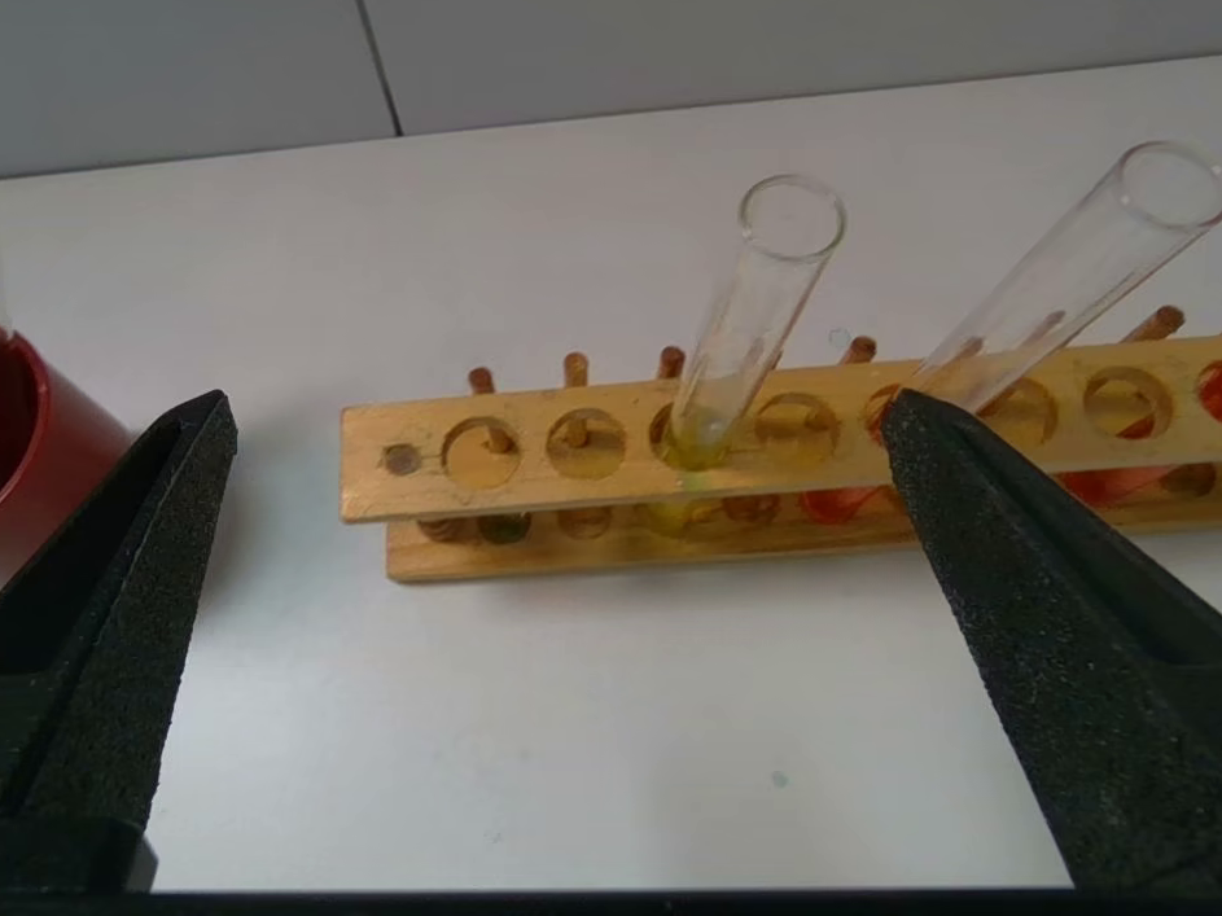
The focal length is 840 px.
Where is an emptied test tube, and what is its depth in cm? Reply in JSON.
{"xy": [1157, 201], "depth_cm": 14.0}
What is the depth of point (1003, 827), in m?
0.268
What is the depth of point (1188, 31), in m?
0.363
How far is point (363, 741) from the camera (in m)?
0.299
